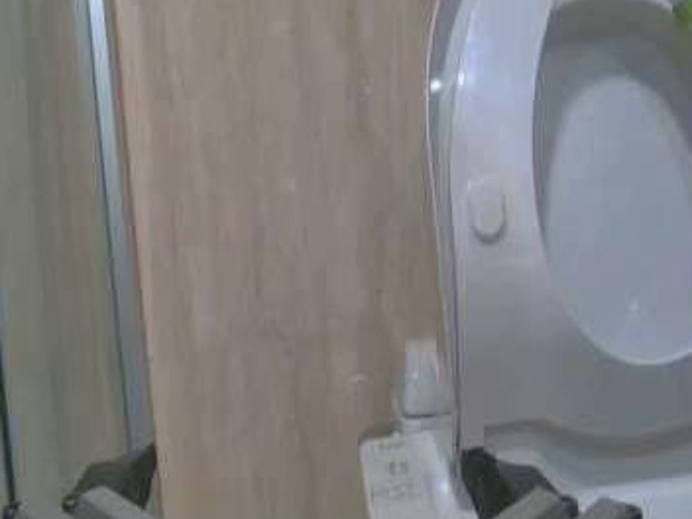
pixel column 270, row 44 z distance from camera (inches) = 38
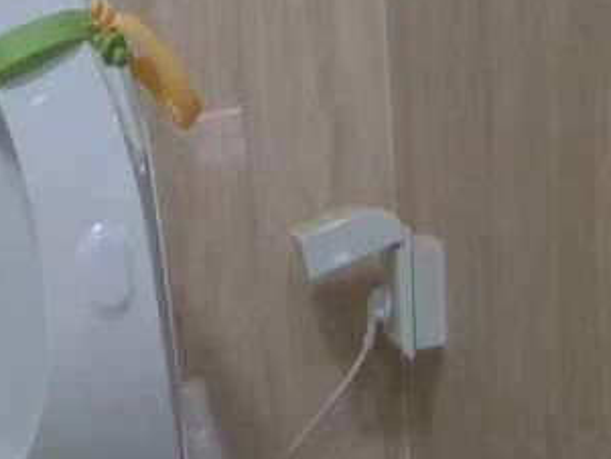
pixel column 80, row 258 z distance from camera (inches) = 18
